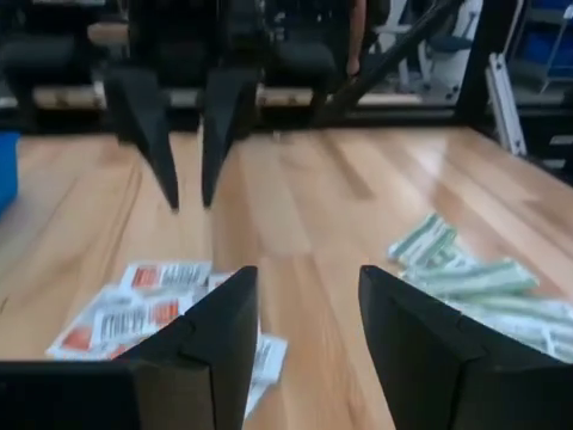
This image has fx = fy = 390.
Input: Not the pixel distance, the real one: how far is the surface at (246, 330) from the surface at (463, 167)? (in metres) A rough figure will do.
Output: ~0.46 metres.
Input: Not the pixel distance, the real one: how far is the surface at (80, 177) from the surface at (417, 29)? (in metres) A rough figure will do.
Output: ~0.47 metres.
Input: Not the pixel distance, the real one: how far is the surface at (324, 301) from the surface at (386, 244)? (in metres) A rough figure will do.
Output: ~0.09 metres.
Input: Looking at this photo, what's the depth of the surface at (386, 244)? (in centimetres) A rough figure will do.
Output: ~33 centimetres.
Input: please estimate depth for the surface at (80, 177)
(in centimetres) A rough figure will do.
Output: ~41 centimetres.
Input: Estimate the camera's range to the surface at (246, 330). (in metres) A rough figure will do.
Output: ~0.08 metres.
